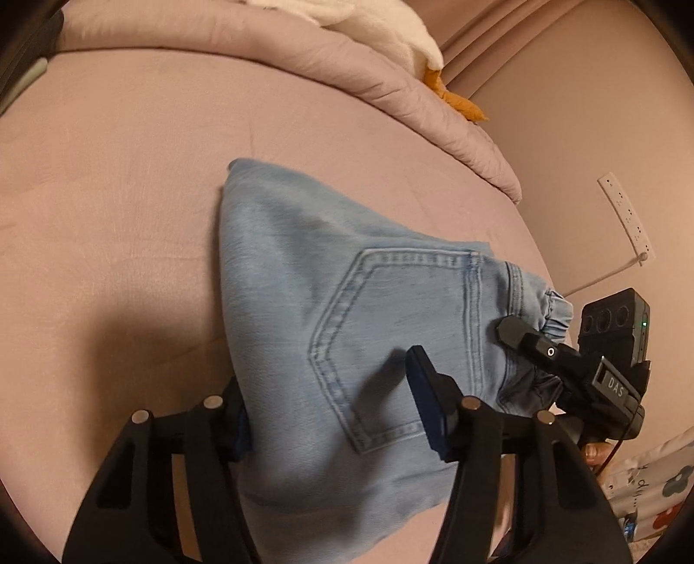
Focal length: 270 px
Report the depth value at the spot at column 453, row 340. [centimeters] 13.1
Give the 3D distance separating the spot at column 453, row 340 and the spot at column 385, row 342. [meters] 0.041
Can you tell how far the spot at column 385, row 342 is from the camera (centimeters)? 11.8
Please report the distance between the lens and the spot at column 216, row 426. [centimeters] 6.7
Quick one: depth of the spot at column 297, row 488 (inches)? 3.1
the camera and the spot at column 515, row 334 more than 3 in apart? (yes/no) Yes.
